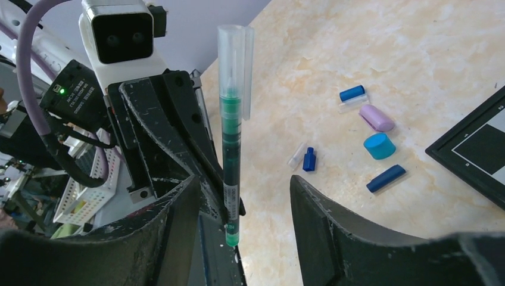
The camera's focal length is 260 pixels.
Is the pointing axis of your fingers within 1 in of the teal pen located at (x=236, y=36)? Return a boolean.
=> false
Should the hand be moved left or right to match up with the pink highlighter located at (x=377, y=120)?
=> For the pink highlighter located at (x=377, y=120), it's right.
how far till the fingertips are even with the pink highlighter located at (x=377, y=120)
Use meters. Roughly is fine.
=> That'd be 0.13 m.
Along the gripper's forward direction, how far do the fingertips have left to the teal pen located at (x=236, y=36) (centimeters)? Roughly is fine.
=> Still 2 cm.
